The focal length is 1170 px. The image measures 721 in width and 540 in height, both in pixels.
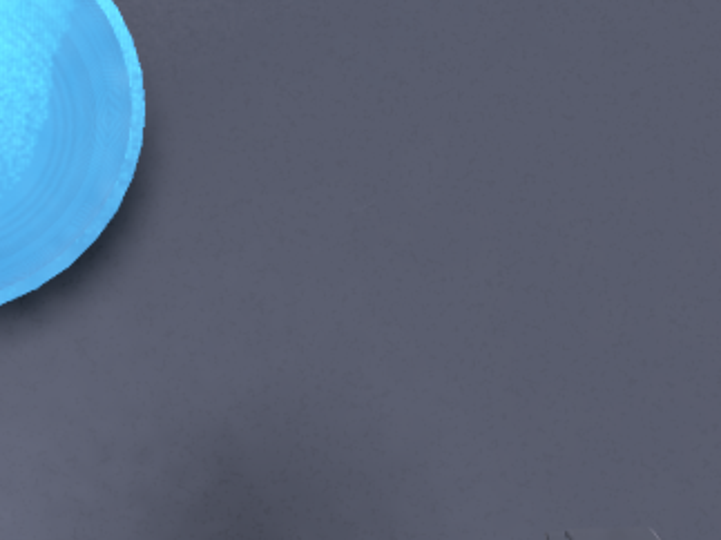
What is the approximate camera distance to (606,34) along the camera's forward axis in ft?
1.000

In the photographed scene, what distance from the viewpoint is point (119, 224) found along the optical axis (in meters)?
0.279

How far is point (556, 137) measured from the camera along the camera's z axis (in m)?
0.298

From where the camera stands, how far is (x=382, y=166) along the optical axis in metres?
0.290

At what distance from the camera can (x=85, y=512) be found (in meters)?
0.265

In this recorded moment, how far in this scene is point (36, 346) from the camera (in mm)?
271

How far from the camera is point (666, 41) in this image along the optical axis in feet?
1.006

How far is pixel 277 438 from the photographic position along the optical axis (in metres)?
0.275

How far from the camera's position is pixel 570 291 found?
11.46 inches
